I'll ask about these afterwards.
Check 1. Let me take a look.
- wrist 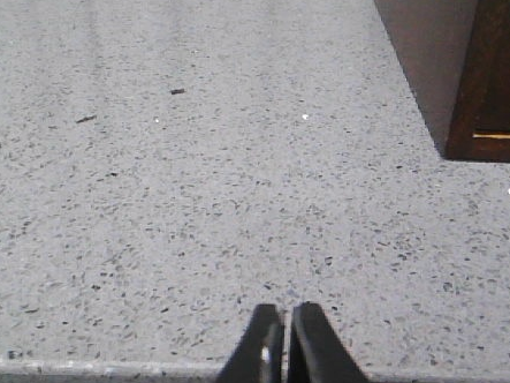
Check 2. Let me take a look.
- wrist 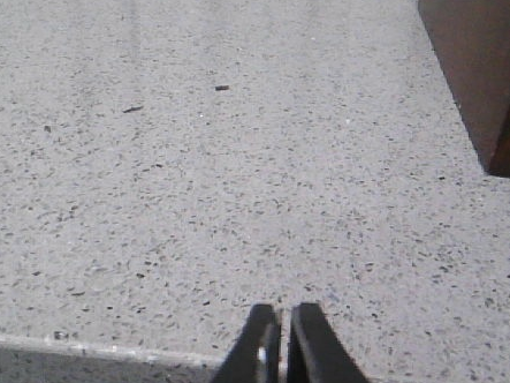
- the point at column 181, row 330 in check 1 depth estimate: 184 mm.
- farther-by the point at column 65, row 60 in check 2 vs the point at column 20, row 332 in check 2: 164 mm.
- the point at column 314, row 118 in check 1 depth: 299 mm.
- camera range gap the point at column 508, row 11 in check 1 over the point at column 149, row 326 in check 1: 35 mm.
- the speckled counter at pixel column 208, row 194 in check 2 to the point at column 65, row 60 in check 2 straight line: 161 mm.
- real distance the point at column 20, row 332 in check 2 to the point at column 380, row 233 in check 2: 131 mm.
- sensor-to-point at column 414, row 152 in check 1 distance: 268 mm.
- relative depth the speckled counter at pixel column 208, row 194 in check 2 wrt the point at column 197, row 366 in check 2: 66 mm.
